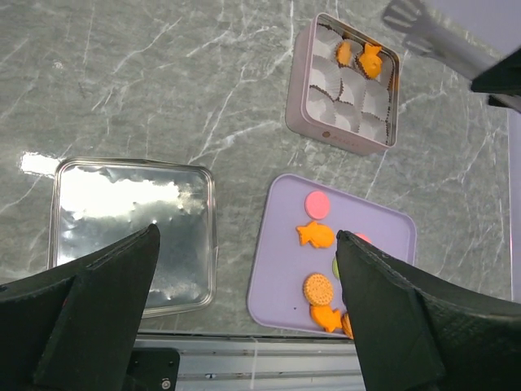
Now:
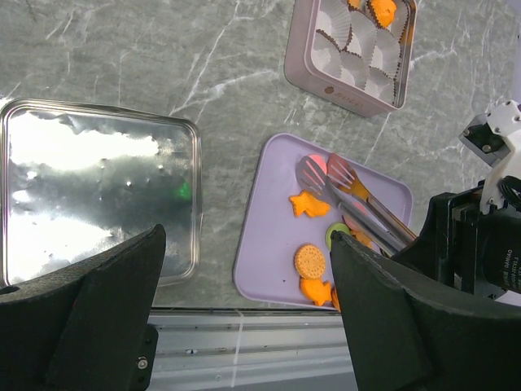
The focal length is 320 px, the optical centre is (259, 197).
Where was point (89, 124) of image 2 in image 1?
[122, 174]
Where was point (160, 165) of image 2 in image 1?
[181, 206]
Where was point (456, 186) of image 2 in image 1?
[461, 215]
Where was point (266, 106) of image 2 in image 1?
[271, 151]
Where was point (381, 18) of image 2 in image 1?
[369, 71]
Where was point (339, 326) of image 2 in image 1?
[352, 353]
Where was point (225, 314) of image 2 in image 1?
[241, 340]
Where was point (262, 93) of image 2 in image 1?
[267, 140]
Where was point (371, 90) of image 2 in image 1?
[366, 132]
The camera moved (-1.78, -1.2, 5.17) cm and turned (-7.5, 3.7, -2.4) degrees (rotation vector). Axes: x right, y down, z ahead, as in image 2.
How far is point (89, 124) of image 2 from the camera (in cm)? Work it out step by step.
Same point in image 1: (122, 174)
Lens distortion: small
With the camera's turn undone = (122, 174) rotated by (7.5, -3.7, 2.4) degrees = (96, 123)
Parallax in x = 96 - 89 = 7 px, too small to triangulate
Estimated depth ≈ 31.9 cm
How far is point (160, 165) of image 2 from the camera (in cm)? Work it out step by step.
Same point in image 1: (181, 206)
Lens distortion: small
With the camera's turn undone = (181, 206) rotated by (7.5, -3.7, 2.4) degrees = (159, 160)
Parallax in y = 160 - 165 = -5 px, too small to triangulate
Estimated depth ≈ 35.4 cm
